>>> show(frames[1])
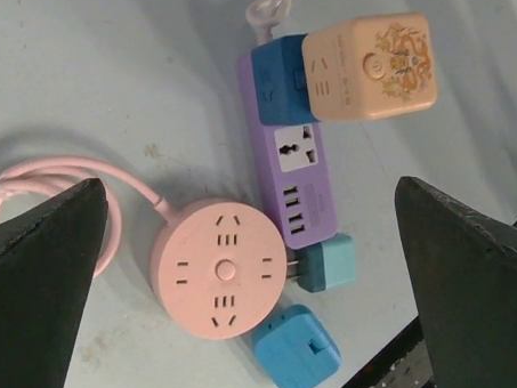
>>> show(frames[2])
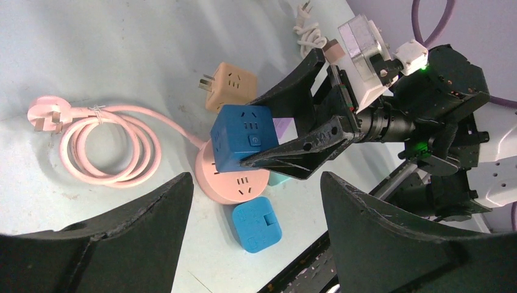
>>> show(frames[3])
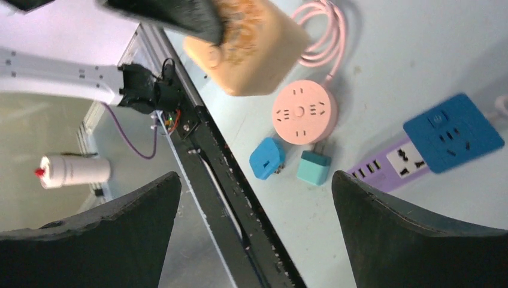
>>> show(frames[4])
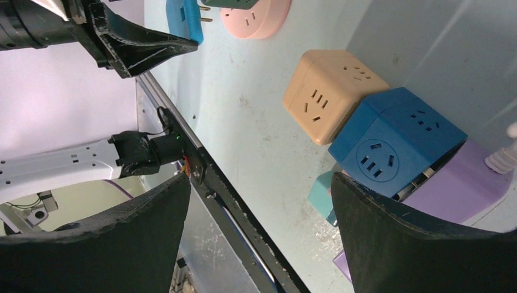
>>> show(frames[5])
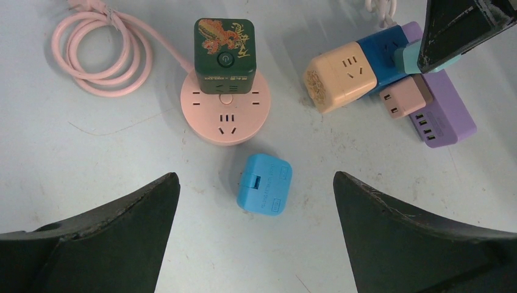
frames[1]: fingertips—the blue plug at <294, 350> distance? Distance is 0.287 m.
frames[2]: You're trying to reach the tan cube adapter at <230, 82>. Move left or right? Hmm, left.
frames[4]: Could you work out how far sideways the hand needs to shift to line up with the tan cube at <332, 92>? It's 0.053 m right.
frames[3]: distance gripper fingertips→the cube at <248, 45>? That's about 0.075 m.
